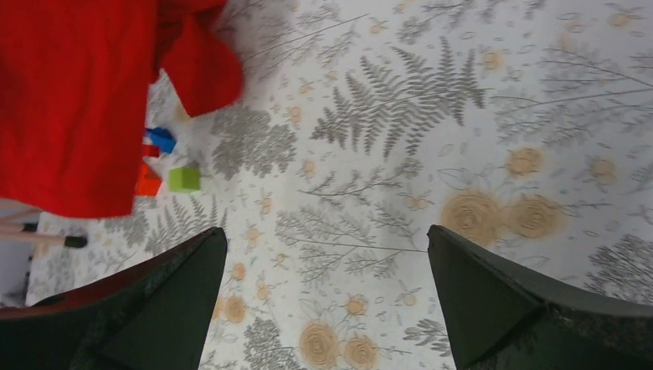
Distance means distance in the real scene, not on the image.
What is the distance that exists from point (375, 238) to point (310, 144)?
0.367 feet

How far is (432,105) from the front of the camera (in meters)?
0.292

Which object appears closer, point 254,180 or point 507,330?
point 507,330

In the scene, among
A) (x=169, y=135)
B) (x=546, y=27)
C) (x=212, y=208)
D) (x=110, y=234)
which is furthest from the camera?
(x=110, y=234)

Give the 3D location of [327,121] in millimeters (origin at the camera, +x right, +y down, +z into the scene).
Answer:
(1, -60, 343)

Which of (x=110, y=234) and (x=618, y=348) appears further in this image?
(x=110, y=234)

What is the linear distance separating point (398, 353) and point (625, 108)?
9.14 inches

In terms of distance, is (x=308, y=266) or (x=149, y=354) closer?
(x=149, y=354)

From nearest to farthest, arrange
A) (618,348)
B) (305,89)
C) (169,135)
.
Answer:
1. (618,348)
2. (305,89)
3. (169,135)

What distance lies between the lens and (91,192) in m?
0.260

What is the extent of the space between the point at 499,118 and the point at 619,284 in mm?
130

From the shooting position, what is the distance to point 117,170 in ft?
0.886

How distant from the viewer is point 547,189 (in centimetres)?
24.3

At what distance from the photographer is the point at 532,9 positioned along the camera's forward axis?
26.1 cm

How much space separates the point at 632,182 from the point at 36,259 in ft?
2.728

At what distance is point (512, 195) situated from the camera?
0.832 feet

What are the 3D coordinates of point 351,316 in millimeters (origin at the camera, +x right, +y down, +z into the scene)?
(21, 112, 309)

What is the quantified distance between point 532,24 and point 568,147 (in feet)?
0.309

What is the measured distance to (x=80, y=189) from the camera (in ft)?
0.840

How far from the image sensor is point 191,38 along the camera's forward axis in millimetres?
353

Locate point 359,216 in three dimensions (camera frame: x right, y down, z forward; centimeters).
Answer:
(2.9, 2.7, 31.5)

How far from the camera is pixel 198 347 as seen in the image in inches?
4.65

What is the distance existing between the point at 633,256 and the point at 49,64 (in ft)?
1.281
